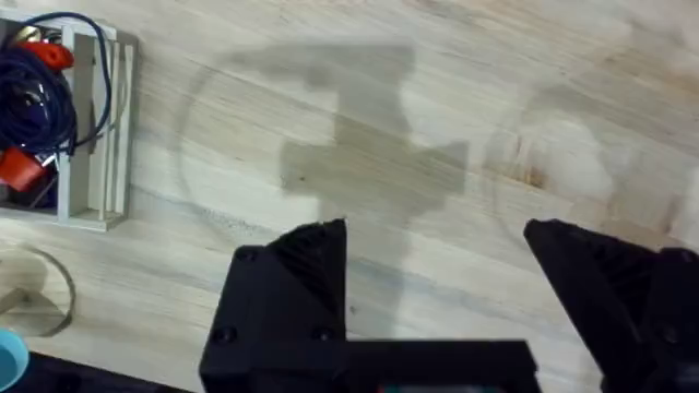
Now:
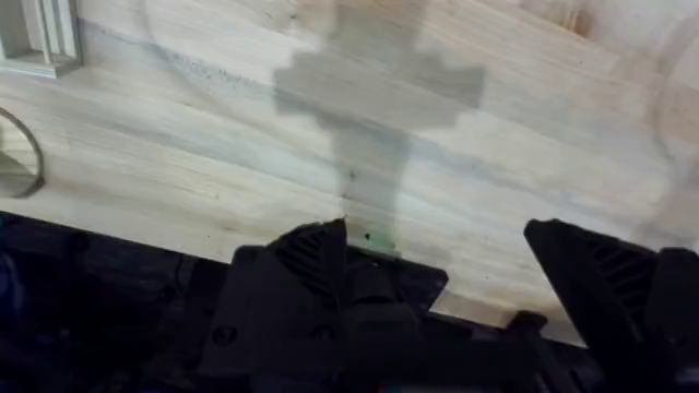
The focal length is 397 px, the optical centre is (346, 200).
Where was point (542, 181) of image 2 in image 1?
[528, 311]
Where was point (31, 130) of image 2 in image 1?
[71, 274]
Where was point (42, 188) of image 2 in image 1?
[67, 327]
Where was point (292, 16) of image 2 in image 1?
[300, 179]
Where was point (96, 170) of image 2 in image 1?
[120, 309]
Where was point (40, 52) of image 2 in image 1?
[96, 211]
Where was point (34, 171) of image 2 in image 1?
[64, 311]
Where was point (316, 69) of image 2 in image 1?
[319, 218]
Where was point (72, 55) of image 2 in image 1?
[120, 211]
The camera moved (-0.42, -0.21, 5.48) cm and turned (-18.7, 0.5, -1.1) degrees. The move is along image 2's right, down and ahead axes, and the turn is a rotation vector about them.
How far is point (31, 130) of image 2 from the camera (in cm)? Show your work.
Match in image 1: (71, 274)
Lens distortion: small
Corrected for the turn = (71, 274) rotated by (18.7, -0.5, 1.1) degrees = (67, 138)
Shift in x = 67 − 31 = 36 px
Pixels from centre = 67 − 346 = -279 px
Depth = (focal length × move right − pixels from centre × move ahead) / shift = (397 × (-0.42) − (-279) × 5.48) / 36 = (-166.74 − (-1528.92)) / 36 = 1362.18 / 36 = 37.8 cm
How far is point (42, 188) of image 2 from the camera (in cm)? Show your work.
Match in image 1: (67, 327)
Lens distortion: small
Corrected for the turn = (67, 327) rotated by (18.7, -0.5, 1.1) degrees = (74, 189)
Shift in x = 74 − 42 = 32 px
Pixels from centre = 74 − 346 = -272 px
Depth = (focal length × move right − pixels from centre × move ahead) / shift = (397 × (-0.42) − (-272) × 5.48) / 32 = (-166.74 − (-1490.56)) / 32 = 1323.82 / 32 = 41.4 cm
